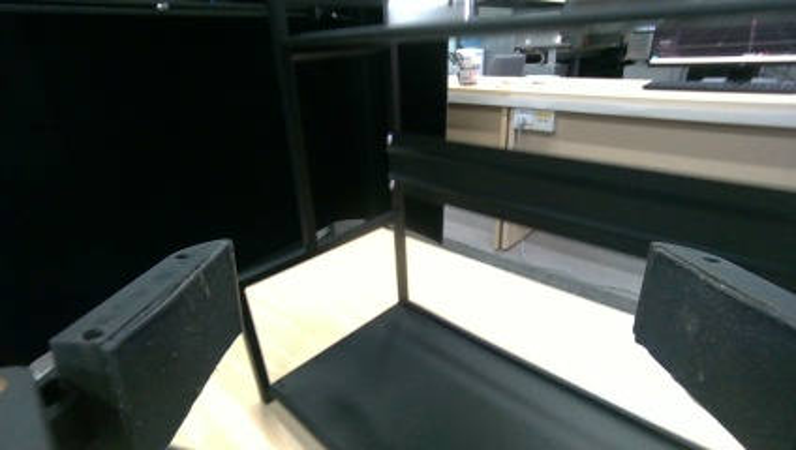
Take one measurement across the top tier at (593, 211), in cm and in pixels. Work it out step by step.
Real size: about 5.5 cm
Endpoints: (587, 241), (604, 166)
Size in the image = sqrt((604 - 587)^2 + (241 - 166)^2) = 77 px
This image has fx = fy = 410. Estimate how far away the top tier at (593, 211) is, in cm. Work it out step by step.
Depth = focal length * real size / size in the image = 410 * 5.5 / 77 = 29.3 cm
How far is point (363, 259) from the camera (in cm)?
65.2
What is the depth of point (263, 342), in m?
0.48
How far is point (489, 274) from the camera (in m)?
0.60
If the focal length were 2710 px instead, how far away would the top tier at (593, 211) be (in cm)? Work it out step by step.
Depth = focal length * real size / size in the image = 2710 * 5.5 / 77 = 193.6 cm
